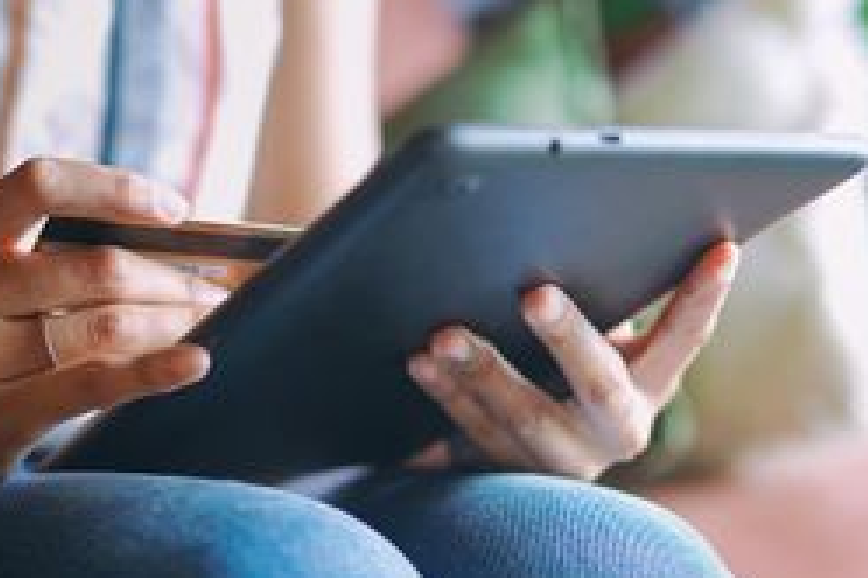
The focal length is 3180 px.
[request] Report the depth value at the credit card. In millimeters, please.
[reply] 926
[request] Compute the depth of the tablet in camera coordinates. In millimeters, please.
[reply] 953
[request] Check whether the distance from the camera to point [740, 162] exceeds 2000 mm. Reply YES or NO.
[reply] NO
